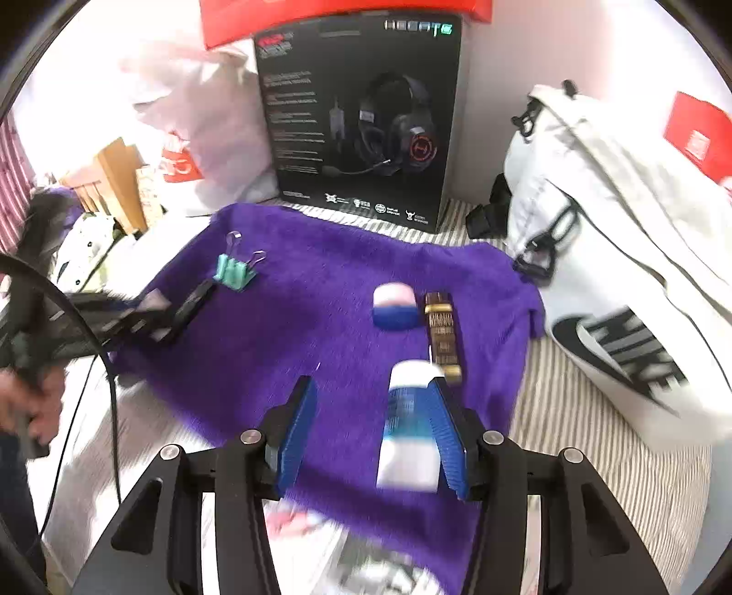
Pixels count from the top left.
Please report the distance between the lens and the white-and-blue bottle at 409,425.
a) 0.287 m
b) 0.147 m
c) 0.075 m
b) 0.147 m
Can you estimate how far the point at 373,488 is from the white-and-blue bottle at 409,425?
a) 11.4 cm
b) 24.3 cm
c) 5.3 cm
c) 5.3 cm
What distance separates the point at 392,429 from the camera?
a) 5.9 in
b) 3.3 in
a) 5.9 in
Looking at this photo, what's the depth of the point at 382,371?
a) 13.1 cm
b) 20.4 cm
b) 20.4 cm
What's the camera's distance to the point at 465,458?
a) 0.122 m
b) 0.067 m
b) 0.067 m
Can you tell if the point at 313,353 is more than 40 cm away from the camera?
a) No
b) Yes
a) No
